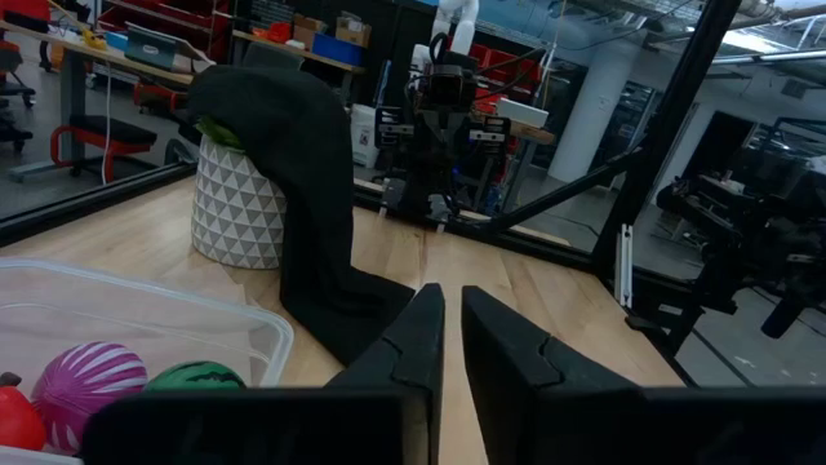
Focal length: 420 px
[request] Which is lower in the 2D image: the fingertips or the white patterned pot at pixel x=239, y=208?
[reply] The fingertips.
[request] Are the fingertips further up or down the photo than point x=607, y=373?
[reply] Up.
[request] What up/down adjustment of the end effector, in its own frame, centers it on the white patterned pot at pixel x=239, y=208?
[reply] 0.065 m down.
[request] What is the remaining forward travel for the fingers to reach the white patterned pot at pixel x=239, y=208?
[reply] 0.321 m.
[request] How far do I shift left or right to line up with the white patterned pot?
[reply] 0.196 m left.
